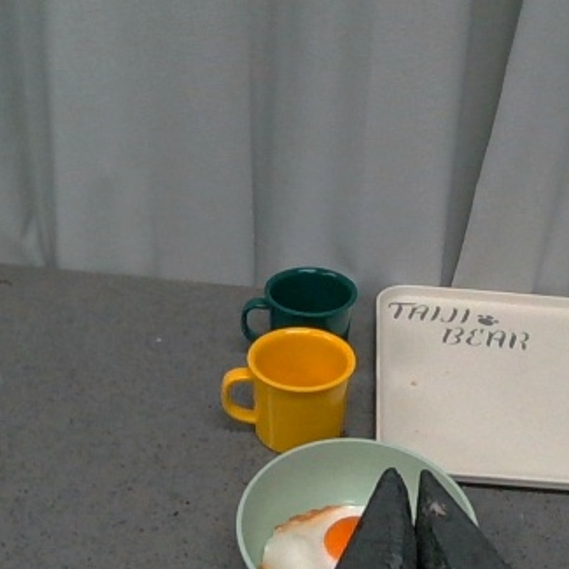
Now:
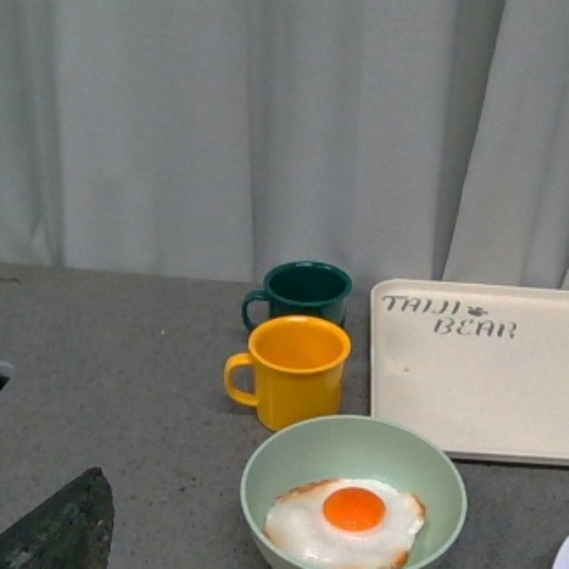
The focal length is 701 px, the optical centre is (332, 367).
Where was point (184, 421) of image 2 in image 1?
[179, 437]
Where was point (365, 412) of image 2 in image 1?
[369, 431]
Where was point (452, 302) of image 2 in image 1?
[462, 310]
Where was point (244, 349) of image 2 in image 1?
[243, 362]
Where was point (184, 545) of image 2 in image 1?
out of view
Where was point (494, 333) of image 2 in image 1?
[505, 344]
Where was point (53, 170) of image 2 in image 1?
[45, 167]
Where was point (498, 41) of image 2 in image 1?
[515, 36]
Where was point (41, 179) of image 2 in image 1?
[33, 176]
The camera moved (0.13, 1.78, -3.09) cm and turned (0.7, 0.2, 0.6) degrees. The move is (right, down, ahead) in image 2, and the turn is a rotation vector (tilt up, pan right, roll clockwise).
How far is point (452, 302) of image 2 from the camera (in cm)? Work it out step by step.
In image 1: (462, 310)
Lens distortion: small
Without the rotation = (462, 310) rotated by (-0.7, -0.2, -0.6) degrees = (459, 317)
Shift in y = 317 - 302 = 15 px
Pixels from centre = 317 - 367 = -50 px
Depth = (focal length * move down - pixels from centre * move ahead) / shift = (701 * 1.78 - (-50) * (-3.09)) / 15 = (1247.78 - 154.5) / 15 = 1093.28 / 15 = 72.9 cm
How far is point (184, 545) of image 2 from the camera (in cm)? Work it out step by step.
In image 1: out of view, so can't triangulate
Depth by eye: about 44.8 cm
